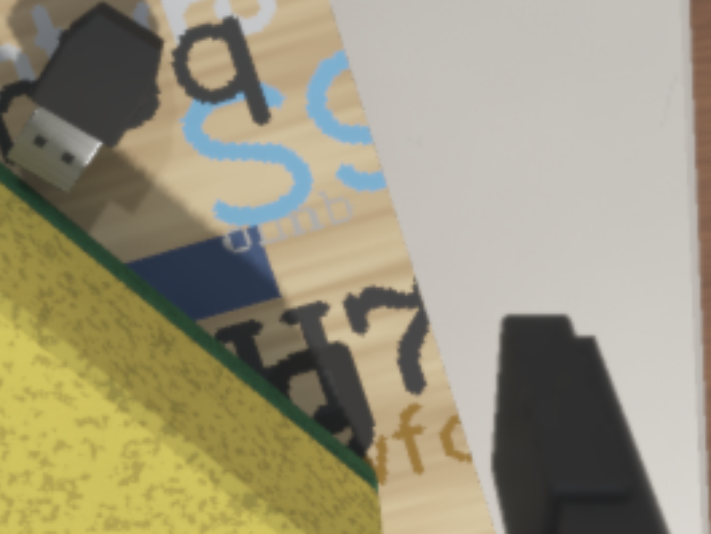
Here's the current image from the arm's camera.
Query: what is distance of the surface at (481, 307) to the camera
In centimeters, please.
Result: 25.3 cm.
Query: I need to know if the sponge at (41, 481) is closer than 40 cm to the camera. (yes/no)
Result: Yes.
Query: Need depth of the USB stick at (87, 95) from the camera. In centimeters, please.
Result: 22.0 cm.
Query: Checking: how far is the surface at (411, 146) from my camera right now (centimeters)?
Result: 23.9 cm.
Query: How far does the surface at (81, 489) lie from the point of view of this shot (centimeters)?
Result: 21.6 cm.
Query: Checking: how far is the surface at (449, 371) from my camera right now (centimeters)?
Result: 25.8 cm.
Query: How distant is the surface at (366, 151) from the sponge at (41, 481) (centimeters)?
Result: 7.6 cm.
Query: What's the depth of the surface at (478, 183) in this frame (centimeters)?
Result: 24.3 cm.
